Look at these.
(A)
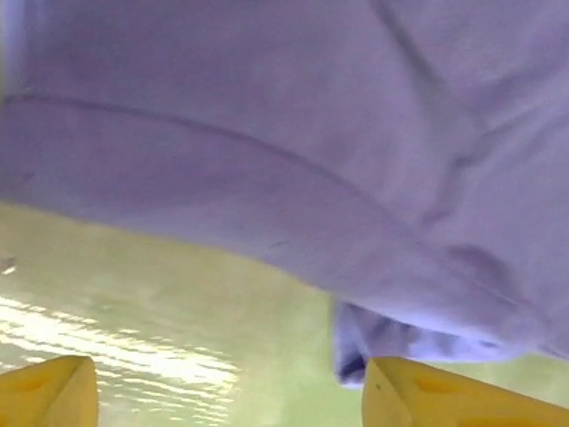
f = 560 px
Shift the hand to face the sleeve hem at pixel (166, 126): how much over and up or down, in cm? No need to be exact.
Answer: Left 2 cm, up 1 cm
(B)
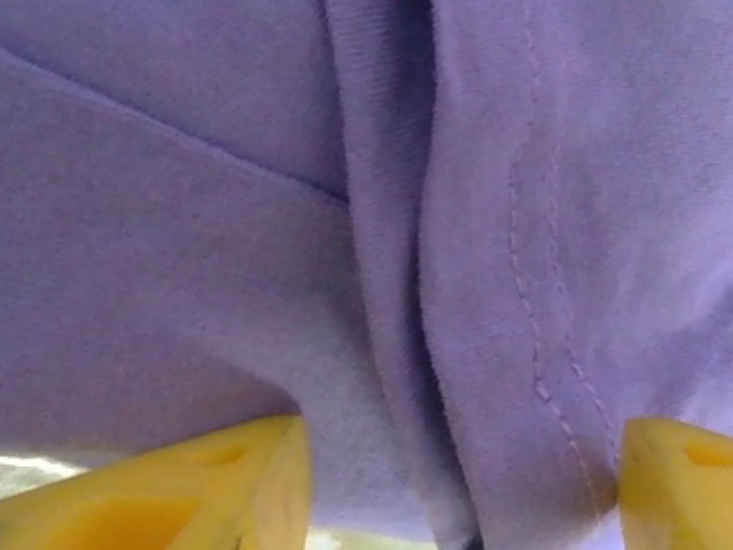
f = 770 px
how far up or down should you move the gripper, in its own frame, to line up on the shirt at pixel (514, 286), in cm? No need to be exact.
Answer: Up 1 cm
